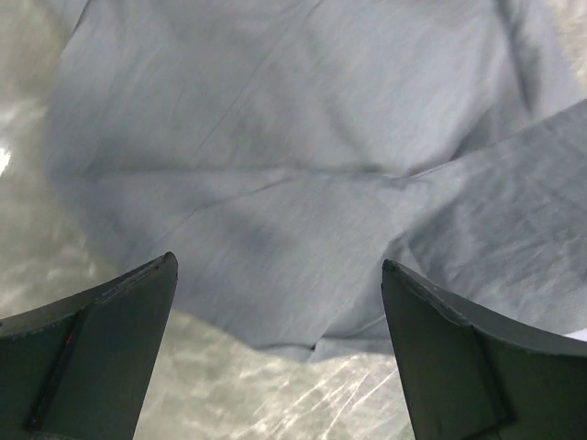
Q: How far away from the viewer does the surface at (479, 372) sit?
1. 2.9 centimetres
2. 1.8 centimetres
3. 4.5 centimetres
4. 7.1 centimetres
A: 4. 7.1 centimetres
Q: Camera-to-surface at (254, 173) range?
1. 36.5 centimetres
2. 24.3 centimetres
A: 2. 24.3 centimetres
Q: Which is nearer to us in this shot, the surface at (217, 362) or the surface at (284, 417)?
1. the surface at (284, 417)
2. the surface at (217, 362)
A: 2. the surface at (217, 362)
Q: How distant is the surface at (284, 417) from the surface at (412, 408)?
1. 57.0 centimetres
2. 28.9 centimetres
3. 112.2 centimetres
A: 2. 28.9 centimetres
Q: Taking depth into account, what's the distance between the surface at (254, 173) and the surface at (479, 372)?
1. 19.3 centimetres
2. 34.0 centimetres
3. 104.9 centimetres
4. 59.7 centimetres
A: 1. 19.3 centimetres
